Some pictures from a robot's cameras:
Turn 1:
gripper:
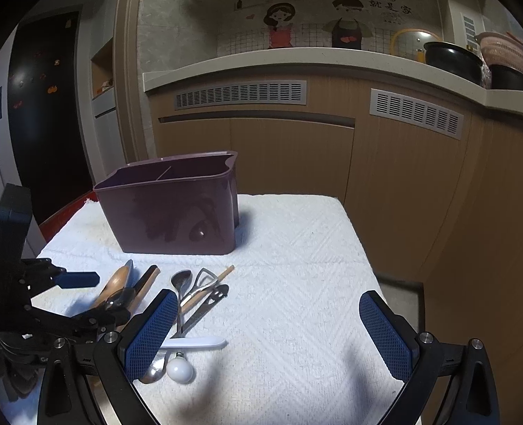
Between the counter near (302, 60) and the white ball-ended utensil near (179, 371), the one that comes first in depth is the white ball-ended utensil.
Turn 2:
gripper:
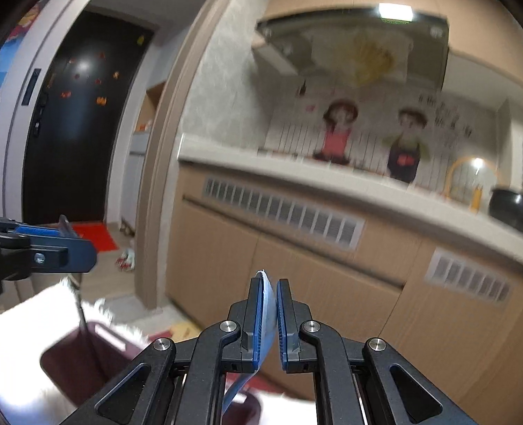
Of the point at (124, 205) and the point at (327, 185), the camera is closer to the point at (327, 185).
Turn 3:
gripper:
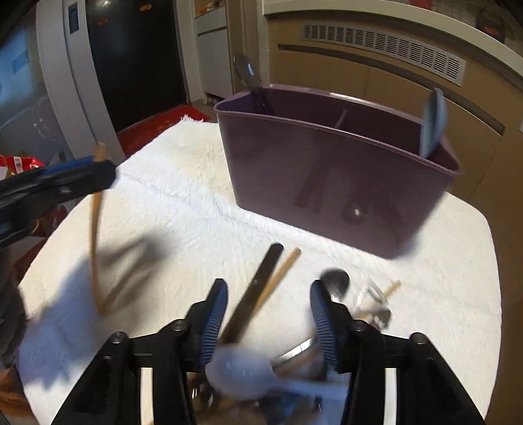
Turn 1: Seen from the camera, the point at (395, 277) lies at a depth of 71.7 centimeters.
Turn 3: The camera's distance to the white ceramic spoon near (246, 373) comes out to 10.1 centimeters.
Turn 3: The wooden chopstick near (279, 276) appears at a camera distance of 16.6 centimeters.
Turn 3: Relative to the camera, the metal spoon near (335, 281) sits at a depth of 16.0 centimeters.
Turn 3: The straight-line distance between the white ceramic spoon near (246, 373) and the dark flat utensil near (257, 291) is 6.6 centimeters.
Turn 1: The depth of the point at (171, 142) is 94.4 centimeters.
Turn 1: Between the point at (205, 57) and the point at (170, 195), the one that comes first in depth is the point at (170, 195).
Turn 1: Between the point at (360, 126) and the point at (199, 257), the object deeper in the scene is the point at (360, 126).
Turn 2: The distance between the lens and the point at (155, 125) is 84.0 centimeters.
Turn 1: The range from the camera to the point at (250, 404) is 11.4 centimeters.
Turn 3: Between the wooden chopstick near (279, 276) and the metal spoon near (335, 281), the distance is 4.6 centimeters.
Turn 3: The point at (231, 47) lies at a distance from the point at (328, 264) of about 104.6 centimeters.
